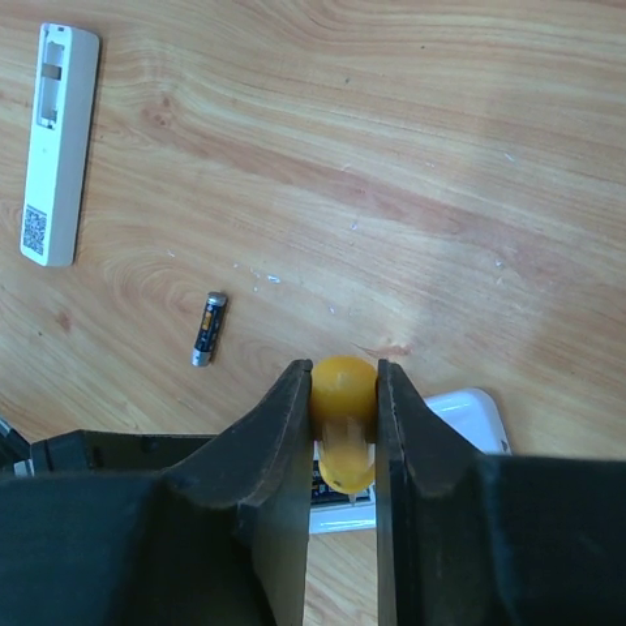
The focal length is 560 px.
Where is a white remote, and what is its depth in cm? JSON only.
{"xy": [60, 104], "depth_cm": 34.0}
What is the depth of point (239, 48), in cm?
28.3
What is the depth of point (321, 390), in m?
0.123
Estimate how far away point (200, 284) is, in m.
0.313
